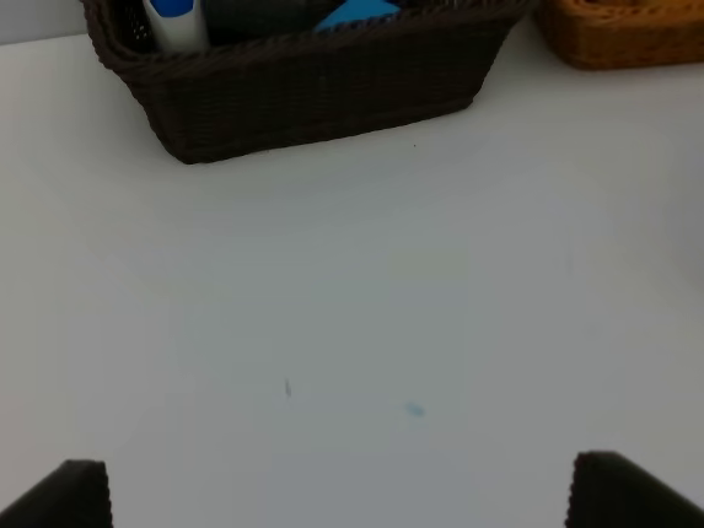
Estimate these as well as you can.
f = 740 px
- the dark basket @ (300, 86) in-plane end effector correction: Left: 12 mm / up: 14 mm
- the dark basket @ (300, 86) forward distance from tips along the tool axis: 392 mm
